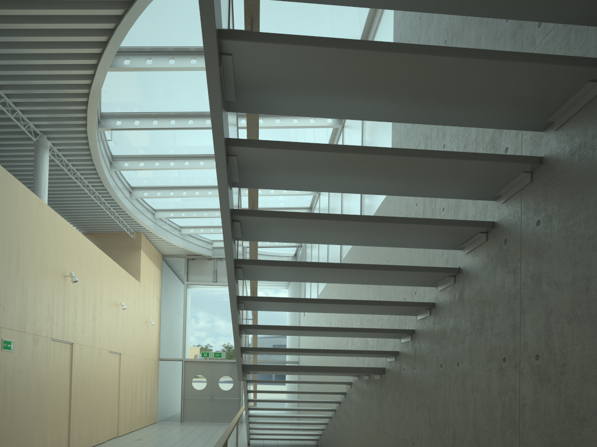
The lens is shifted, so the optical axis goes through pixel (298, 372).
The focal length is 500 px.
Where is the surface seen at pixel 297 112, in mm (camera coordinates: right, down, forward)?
(-4, -1185, 2259)

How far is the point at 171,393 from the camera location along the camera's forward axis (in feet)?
54.9

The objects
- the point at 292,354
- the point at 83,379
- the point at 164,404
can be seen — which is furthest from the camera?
the point at 164,404

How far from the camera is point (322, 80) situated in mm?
2022

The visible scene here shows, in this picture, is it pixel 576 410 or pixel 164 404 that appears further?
pixel 164 404

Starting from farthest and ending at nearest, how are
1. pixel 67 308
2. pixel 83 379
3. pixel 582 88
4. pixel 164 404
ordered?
pixel 164 404 → pixel 83 379 → pixel 67 308 → pixel 582 88

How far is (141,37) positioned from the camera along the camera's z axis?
6.45m

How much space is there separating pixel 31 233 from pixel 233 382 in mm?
10131

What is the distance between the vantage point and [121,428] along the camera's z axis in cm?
1224

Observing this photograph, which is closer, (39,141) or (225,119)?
(225,119)

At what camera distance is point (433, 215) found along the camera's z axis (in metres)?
3.90

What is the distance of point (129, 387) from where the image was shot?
12871 mm

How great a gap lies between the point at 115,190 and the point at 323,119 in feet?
15.5

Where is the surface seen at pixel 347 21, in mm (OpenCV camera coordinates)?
(633, -4500, 6364)

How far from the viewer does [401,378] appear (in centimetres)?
467

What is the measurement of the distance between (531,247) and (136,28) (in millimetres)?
6227

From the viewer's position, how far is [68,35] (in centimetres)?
565

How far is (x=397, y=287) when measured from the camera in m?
4.86

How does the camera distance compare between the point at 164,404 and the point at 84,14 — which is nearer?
the point at 84,14

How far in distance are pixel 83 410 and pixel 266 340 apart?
27.1 ft

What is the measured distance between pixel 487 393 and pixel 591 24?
1776 mm

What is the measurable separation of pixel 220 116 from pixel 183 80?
21.4 feet

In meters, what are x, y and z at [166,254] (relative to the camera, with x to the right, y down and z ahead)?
(-4.43, -3.95, 16.61)
